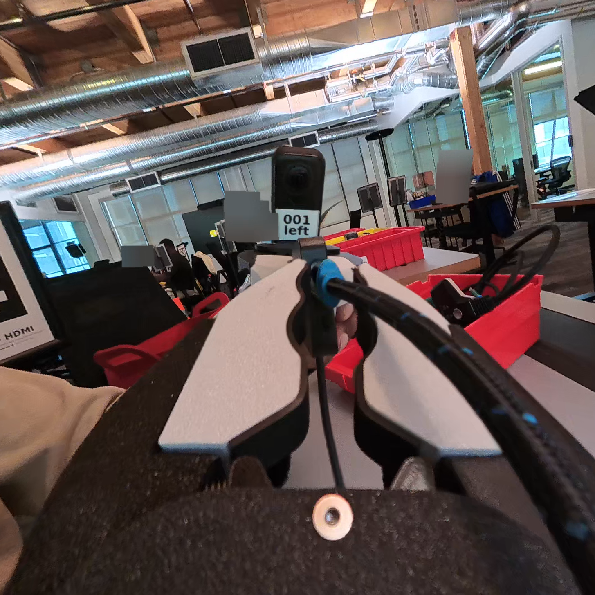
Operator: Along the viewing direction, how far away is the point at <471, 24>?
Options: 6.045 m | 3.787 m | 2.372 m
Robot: 3.787 m
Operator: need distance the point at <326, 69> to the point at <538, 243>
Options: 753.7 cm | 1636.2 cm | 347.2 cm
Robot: 347.2 cm
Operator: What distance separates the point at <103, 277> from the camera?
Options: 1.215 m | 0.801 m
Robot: 1.215 m
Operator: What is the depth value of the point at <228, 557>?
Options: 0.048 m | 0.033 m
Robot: 0.048 m
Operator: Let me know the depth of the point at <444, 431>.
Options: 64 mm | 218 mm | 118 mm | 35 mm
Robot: 64 mm
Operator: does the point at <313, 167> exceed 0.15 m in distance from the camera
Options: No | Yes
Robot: Yes
